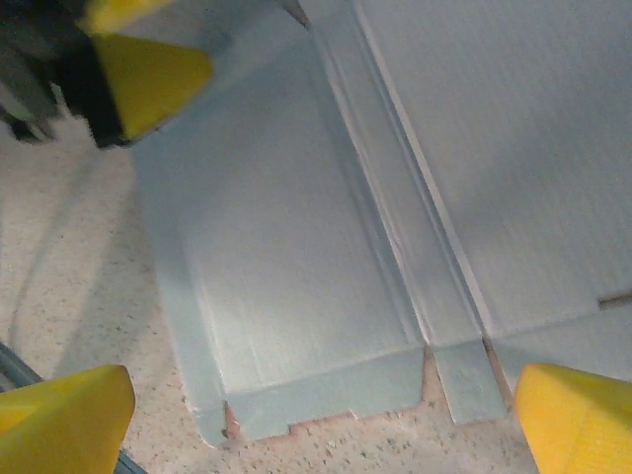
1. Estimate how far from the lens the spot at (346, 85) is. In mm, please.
It's 216 mm away.
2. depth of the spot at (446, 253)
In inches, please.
It's roughly 7.2 in from the lens.
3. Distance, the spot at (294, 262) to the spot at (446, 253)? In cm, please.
Around 8.7 cm.
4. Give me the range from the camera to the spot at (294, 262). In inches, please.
Roughly 8.9 in from the viewpoint.
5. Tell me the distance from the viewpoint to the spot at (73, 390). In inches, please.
The camera is 3.0 in from the spot at (73, 390).
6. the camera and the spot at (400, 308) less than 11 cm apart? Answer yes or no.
No
